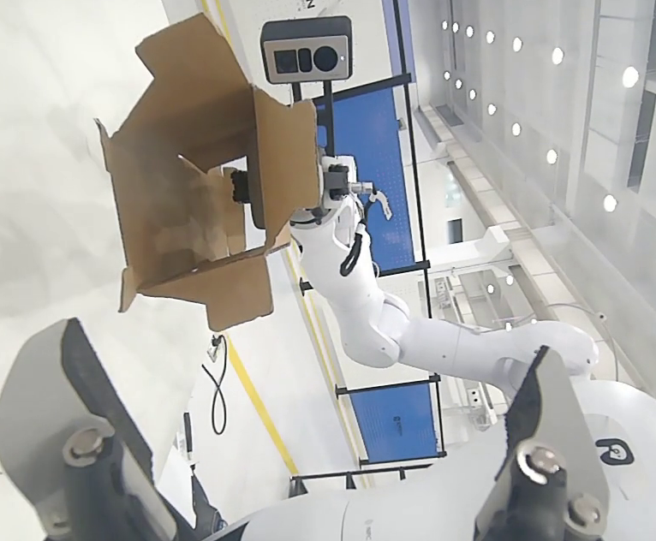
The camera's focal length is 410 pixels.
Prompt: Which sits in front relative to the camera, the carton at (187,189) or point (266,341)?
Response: The carton at (187,189) is closer.

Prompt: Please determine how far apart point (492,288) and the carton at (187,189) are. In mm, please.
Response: I'd say 6407 mm.

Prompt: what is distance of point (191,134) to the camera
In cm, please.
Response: Somewhere near 24.9 cm.

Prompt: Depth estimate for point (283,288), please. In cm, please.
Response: Close to 339.5 cm.

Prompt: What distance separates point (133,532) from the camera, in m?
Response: Estimated at 0.062 m.

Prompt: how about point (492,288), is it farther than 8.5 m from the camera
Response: nope

